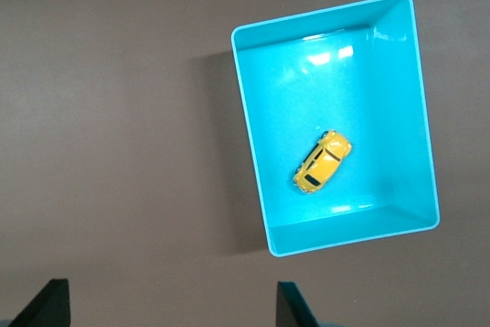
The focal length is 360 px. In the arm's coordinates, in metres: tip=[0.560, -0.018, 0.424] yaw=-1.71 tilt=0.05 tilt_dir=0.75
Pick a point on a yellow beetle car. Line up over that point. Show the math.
Yellow beetle car: pixel (322, 163)
Where the gripper would land: (201, 175)
Gap right in the image ≈ 0.189 m
Gap up in the image ≈ 0.020 m
Image right, in the arm's axes = (cos(yaw), sin(yaw)) = (cos(-1.71), sin(-1.71)) = (-0.139, -0.990)
Image up, in the arm's axes = (-sin(yaw), cos(yaw)) = (0.990, -0.139)
Move = gap right × image right + gap up × image up = 0.189 × (-0.139, -0.990) + 0.020 × (0.990, -0.139) = (-0.006, -0.190) m
Target = tip + move = (0.560, -0.018) + (-0.006, -0.190) = (0.554, -0.208) m
Distance to move = √((-0.006)² + (-0.190)²) = 0.190 m
Already lined up (within 0.02 m)? 0.190 ≥ 0.02, so no
